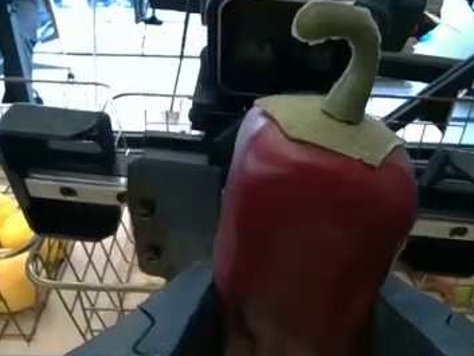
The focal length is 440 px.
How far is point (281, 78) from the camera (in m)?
0.145
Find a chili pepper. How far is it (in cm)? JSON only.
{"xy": [320, 195], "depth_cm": 7.0}
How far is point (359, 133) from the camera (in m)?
0.075
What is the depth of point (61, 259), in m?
0.422
